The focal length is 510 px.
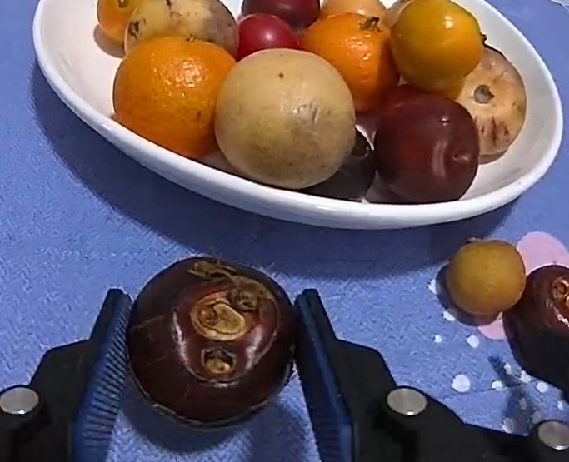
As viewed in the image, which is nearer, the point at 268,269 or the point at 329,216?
the point at 329,216

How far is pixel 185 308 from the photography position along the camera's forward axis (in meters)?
0.108

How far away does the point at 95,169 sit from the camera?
7.35 inches

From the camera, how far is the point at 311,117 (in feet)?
0.446

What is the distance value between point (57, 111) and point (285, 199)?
0.399 ft

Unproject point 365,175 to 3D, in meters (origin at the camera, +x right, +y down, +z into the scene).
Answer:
(0.028, -0.019, 0.172)

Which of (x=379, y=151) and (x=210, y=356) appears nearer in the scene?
(x=210, y=356)

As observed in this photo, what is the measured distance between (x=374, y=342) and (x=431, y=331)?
0.074 ft

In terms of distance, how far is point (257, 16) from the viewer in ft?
0.701

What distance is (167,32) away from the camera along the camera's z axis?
0.178 metres

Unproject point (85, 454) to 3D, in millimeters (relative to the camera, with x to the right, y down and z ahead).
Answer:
(-31, 38, 74)

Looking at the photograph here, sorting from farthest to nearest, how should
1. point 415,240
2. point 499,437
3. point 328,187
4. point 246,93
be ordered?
point 415,240
point 328,187
point 246,93
point 499,437

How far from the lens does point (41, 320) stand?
5.70 inches

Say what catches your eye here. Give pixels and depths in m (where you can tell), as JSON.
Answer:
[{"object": "dark brown water chestnut", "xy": [209, 350]}, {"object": "white oval bowl", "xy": [85, 71]}, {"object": "small tan round fruit", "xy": [484, 278], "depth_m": 0.168}]

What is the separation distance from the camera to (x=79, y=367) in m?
0.087

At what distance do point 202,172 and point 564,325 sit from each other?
0.135m

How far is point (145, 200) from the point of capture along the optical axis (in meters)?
0.183
